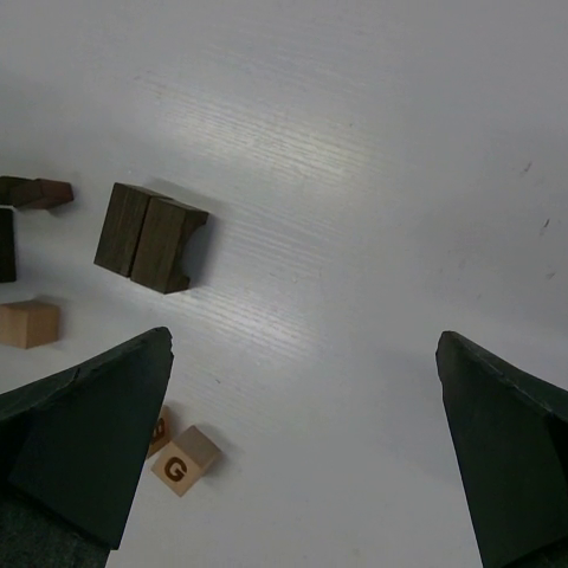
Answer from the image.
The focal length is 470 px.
> Figure out the distance from the fingertips to the plain tan cube at pixel (27, 324).
28.7 cm
> Current distance from fingertips to the brown block at pixel (185, 460)?
21.7 cm
